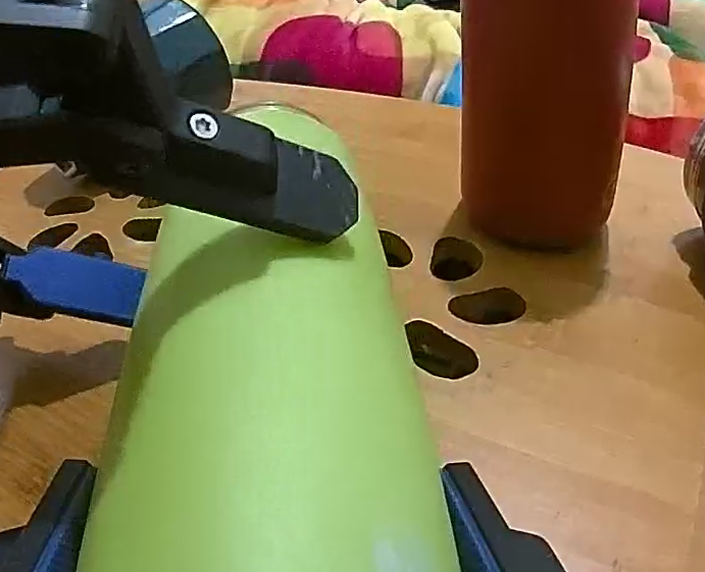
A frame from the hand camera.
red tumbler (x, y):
(546, 71)
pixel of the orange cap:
can't see any orange cap
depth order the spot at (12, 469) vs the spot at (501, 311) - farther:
the spot at (501, 311)
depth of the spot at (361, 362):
4 inches
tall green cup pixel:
(275, 418)
